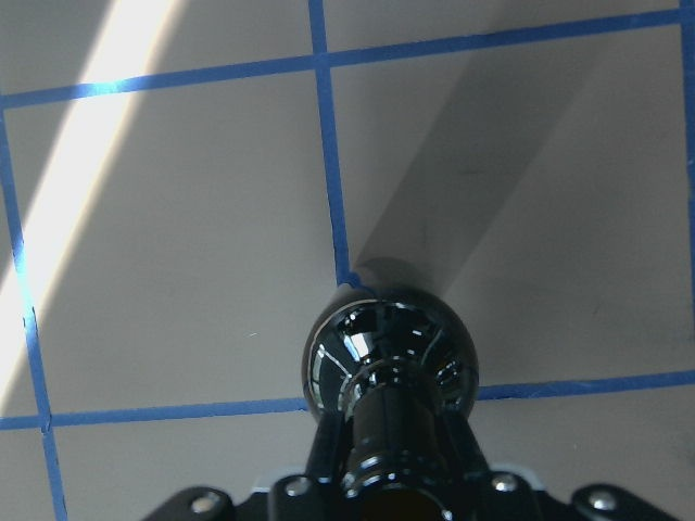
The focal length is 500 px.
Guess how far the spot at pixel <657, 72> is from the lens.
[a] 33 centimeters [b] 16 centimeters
a
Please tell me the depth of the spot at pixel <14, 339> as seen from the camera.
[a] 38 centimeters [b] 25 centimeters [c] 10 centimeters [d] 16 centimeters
a
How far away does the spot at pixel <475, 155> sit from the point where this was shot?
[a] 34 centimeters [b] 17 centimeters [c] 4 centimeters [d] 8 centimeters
a
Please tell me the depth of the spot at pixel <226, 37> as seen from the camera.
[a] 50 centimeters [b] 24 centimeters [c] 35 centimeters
c
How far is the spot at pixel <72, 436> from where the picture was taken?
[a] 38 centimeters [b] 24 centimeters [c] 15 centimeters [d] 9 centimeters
a
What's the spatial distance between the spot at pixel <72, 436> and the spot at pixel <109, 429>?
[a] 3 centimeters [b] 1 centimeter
a
